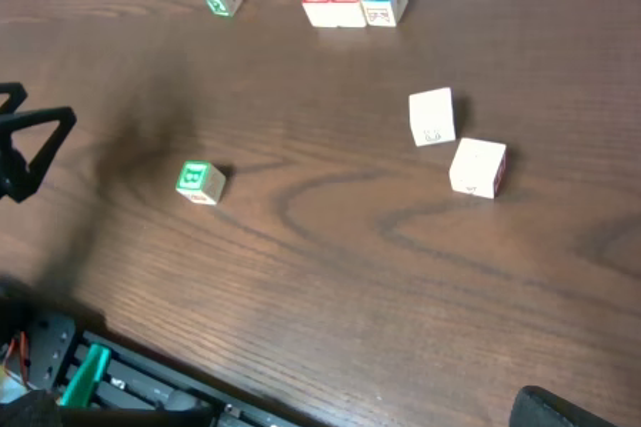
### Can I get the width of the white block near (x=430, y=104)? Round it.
I'd put it at 0.03 metres.

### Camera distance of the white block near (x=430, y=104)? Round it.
I'd say 0.35 metres.

